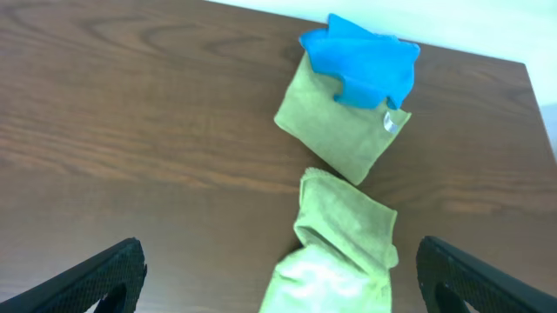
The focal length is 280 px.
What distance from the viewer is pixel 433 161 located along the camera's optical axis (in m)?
0.493

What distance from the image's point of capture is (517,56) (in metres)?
0.609

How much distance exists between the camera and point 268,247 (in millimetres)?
393

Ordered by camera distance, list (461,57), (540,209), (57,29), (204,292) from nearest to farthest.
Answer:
1. (204,292)
2. (57,29)
3. (540,209)
4. (461,57)

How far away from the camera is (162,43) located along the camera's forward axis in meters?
0.470

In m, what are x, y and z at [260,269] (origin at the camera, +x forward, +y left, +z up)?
(0.381, 0.021, -0.155)

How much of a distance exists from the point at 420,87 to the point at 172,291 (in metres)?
0.546

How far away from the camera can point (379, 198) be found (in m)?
0.448

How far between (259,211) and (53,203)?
269mm

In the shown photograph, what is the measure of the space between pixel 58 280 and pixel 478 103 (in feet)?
2.252

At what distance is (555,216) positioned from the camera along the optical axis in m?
0.502

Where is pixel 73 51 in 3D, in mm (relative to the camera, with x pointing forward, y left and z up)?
(436, 316, 161)

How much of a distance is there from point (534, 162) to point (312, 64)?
18.37 inches

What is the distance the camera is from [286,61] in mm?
506

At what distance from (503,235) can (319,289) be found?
0.342 meters

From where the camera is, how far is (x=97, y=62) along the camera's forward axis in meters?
0.438

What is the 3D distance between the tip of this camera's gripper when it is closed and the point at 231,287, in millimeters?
311

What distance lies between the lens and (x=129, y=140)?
407mm

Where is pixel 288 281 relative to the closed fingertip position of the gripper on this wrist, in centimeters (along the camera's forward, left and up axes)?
(27.0, -1.7, -12.9)

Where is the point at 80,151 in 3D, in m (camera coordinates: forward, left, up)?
(0.389, 0.271, 0.005)

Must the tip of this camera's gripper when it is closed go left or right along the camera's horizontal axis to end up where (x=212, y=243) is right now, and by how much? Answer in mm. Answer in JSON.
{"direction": "left", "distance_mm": 85}

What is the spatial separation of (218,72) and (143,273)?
0.419 meters

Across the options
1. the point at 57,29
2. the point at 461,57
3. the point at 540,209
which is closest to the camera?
the point at 57,29

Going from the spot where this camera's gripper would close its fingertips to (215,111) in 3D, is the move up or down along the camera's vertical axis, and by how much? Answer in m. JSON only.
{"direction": "up", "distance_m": 0.103}

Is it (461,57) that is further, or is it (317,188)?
(461,57)

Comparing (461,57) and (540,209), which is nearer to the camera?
(540,209)
